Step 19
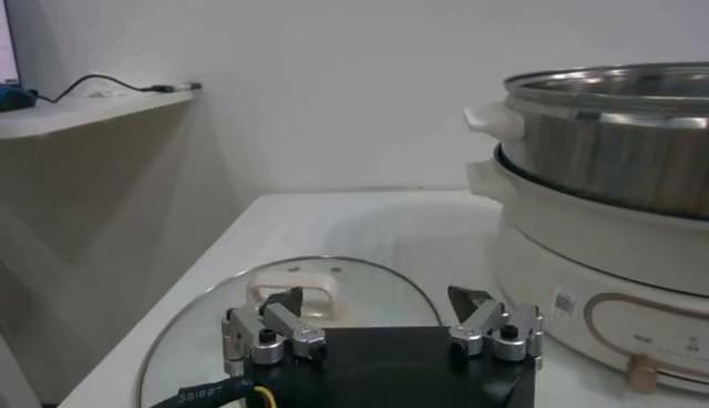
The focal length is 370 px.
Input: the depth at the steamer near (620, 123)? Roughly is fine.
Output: 9 inches.
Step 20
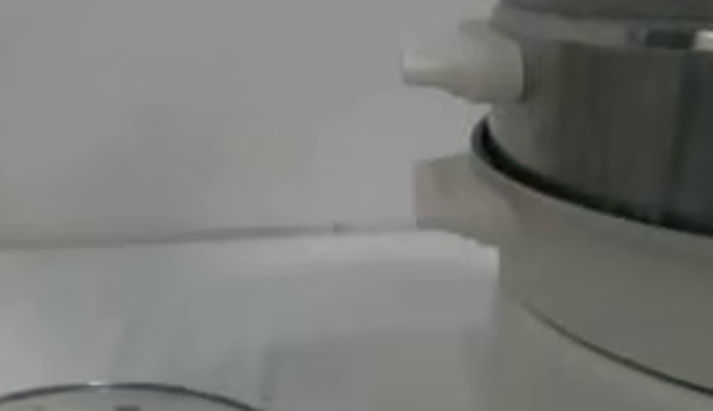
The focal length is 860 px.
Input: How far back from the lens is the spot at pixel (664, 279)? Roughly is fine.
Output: 12 inches.
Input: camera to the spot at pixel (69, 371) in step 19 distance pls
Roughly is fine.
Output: 41 inches.
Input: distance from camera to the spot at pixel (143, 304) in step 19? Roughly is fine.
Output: 35 inches.
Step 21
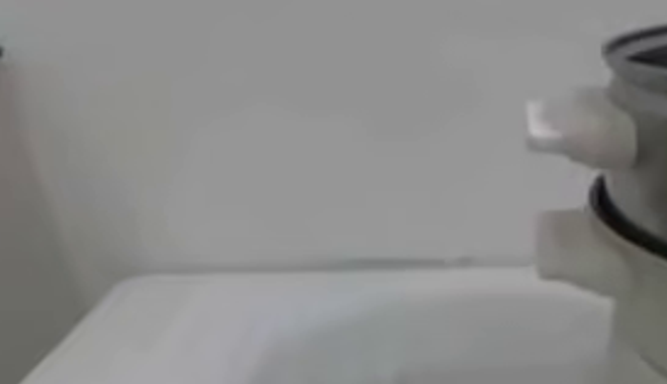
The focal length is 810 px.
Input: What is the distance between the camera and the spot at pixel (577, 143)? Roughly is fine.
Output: 13 inches.
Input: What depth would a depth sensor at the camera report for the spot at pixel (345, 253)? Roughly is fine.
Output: 29 inches.
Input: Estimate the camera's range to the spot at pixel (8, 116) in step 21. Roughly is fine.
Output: 30 inches.
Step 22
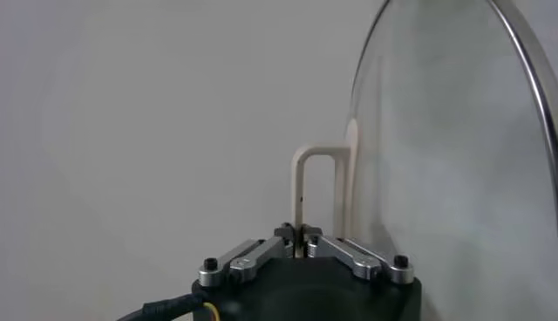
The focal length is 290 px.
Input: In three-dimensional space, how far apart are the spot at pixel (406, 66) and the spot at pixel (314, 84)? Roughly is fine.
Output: 8 inches.
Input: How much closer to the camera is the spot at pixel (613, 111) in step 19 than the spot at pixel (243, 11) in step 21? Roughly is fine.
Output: 18 inches.
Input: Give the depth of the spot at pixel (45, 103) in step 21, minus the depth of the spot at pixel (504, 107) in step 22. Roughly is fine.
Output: 21 inches.
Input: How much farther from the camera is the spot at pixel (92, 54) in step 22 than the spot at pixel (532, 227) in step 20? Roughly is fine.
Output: 10 inches.
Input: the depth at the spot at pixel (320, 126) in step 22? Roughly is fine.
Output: 24 inches.
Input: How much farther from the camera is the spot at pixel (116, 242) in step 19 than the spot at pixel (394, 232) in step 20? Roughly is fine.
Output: 5 inches.
